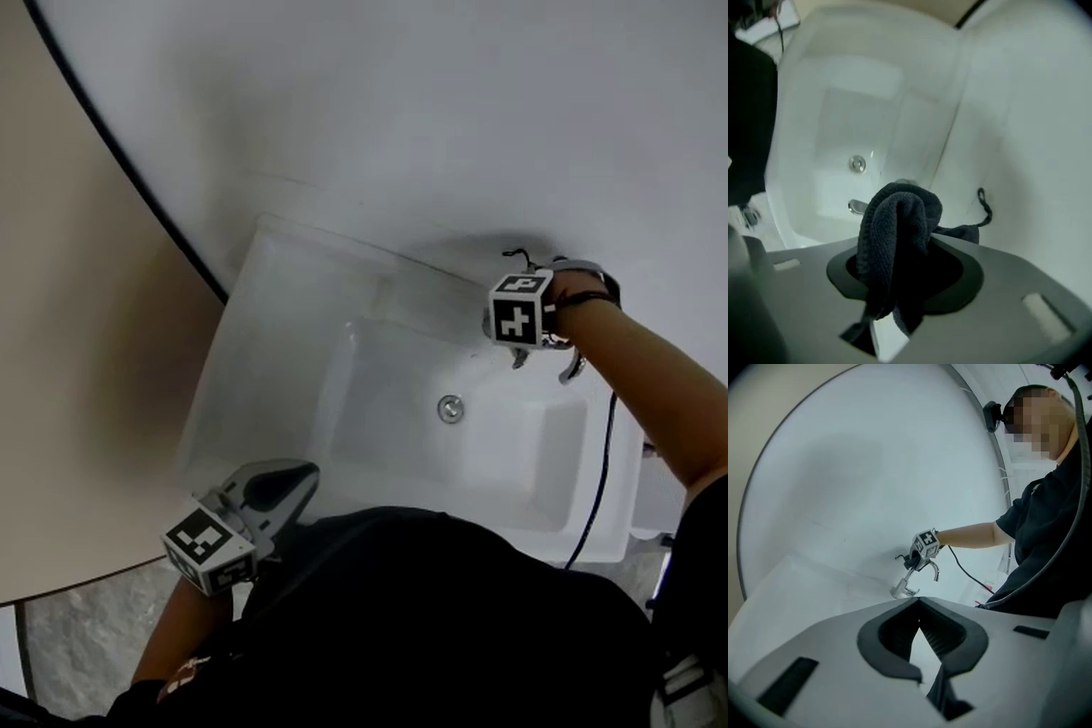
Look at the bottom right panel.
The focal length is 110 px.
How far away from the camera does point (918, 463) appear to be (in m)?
0.48

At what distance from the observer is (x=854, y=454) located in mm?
327

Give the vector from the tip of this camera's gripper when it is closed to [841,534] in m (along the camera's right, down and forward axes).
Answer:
(-0.291, -0.094, 0.282)

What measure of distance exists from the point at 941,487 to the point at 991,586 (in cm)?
113.5

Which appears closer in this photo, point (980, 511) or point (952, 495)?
point (952, 495)

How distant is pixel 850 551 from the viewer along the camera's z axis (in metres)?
0.43

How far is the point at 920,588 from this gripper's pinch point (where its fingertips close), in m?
0.65

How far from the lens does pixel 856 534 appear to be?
16.72 inches

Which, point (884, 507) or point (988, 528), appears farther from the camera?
point (884, 507)

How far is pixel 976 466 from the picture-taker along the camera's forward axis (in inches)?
30.34

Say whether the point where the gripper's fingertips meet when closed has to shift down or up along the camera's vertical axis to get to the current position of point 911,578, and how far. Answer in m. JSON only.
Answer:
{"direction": "down", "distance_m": 0.147}

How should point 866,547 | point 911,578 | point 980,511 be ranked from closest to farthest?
point 866,547
point 911,578
point 980,511

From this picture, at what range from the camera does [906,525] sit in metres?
0.54

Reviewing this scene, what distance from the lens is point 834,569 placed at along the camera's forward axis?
1.306ft

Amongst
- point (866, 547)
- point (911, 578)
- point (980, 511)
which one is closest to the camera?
point (866, 547)

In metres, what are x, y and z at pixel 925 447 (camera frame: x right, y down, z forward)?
(0.076, -0.560, 0.473)

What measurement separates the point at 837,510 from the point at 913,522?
1.173 ft

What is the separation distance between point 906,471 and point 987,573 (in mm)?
1348

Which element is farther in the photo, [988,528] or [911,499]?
[911,499]

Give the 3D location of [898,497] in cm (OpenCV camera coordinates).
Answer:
(-5.8, -22.7, 48.2)

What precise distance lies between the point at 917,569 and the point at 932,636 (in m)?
0.43

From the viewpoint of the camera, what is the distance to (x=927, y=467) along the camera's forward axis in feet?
1.71

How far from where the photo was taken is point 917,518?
0.56m

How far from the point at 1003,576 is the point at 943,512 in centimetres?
105.8

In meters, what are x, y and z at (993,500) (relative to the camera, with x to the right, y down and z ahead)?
(1.084, -0.605, 1.099)

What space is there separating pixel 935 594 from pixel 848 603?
661 mm

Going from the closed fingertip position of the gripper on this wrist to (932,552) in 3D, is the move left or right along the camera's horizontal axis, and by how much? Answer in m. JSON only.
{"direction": "right", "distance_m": 0.073}
